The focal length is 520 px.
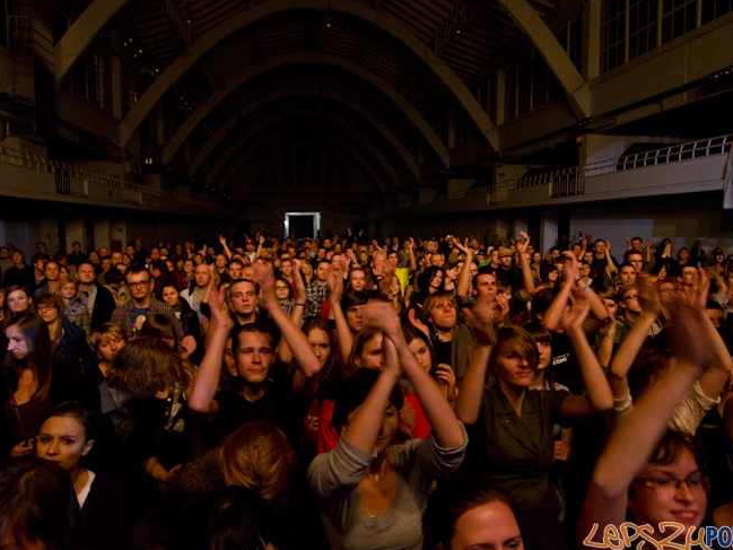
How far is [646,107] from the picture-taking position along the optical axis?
59.6ft

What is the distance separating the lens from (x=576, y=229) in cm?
2184

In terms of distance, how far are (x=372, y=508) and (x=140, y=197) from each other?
2534 centimetres

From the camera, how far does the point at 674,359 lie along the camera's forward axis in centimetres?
162

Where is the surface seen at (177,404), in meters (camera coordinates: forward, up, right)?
(3.30, -0.82, -1.20)

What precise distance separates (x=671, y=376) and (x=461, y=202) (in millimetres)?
30352

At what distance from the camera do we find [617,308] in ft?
17.3

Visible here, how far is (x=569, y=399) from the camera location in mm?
2778

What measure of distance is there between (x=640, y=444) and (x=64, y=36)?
22298 mm

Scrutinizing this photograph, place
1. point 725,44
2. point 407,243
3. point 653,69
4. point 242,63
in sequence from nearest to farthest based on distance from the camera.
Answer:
point 407,243 < point 725,44 < point 653,69 < point 242,63

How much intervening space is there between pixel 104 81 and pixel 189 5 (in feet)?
18.5

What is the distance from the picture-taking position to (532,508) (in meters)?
2.59

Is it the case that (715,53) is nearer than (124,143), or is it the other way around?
(715,53)

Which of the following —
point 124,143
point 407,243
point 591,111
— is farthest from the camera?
point 124,143

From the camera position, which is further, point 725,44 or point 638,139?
point 638,139

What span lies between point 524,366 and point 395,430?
0.83 meters

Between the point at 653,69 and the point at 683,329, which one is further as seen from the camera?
the point at 653,69

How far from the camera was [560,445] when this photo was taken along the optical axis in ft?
9.99

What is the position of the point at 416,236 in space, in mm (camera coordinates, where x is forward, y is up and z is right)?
(45333, 3345, 4312)

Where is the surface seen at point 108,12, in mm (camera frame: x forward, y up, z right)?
(18847, 9623, -9461)

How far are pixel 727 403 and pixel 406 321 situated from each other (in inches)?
97.9

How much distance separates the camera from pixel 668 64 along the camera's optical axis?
16680 millimetres

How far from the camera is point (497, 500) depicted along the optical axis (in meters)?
1.77
